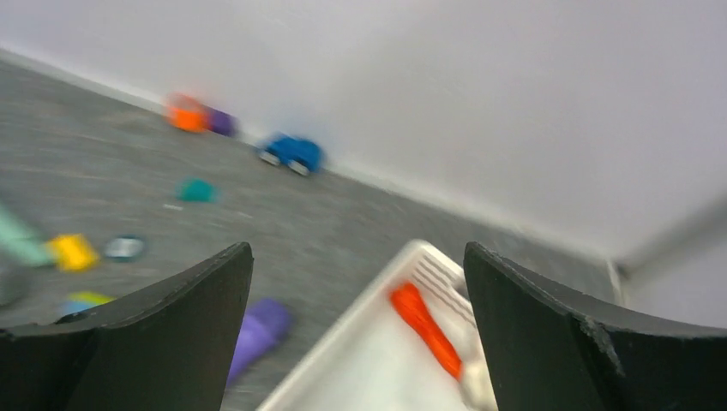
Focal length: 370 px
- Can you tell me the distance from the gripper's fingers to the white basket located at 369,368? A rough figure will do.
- 32 centimeters
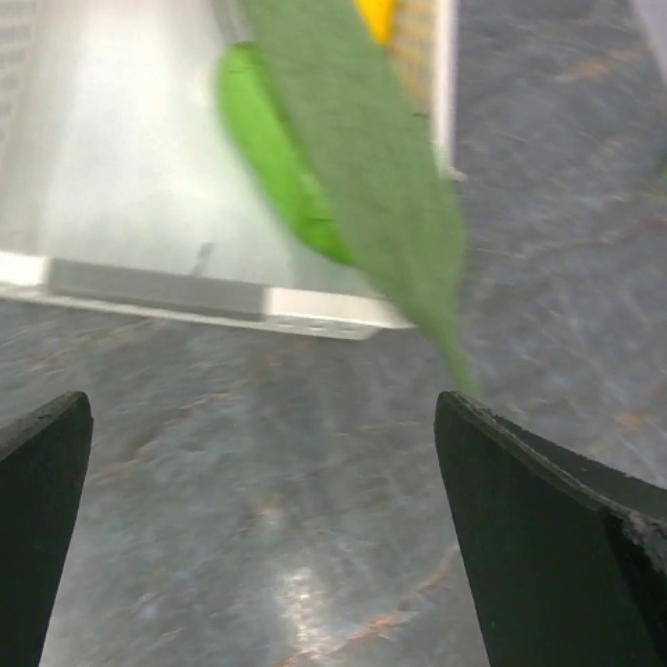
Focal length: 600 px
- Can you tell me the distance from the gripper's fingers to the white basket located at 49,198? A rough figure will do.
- 21 centimeters
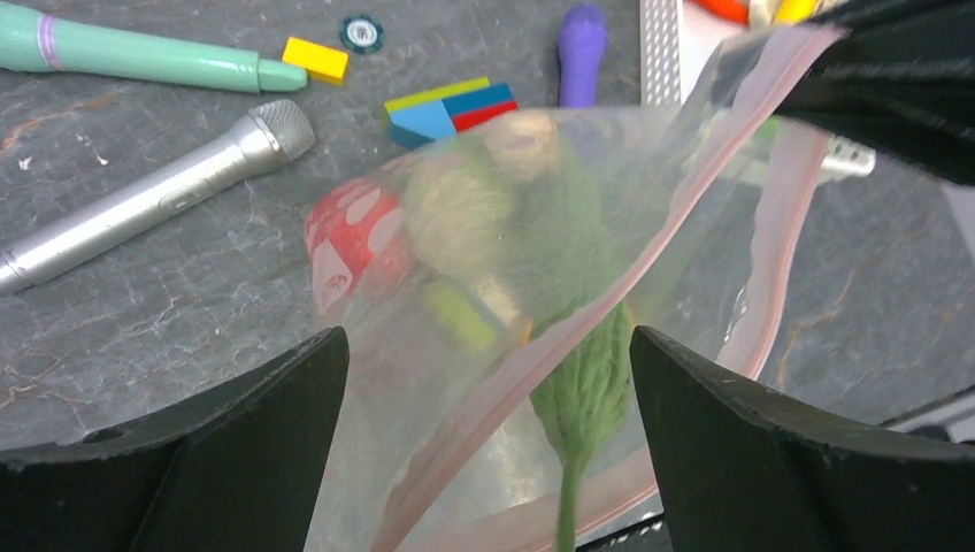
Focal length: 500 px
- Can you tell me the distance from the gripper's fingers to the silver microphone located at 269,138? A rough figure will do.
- 29 centimeters
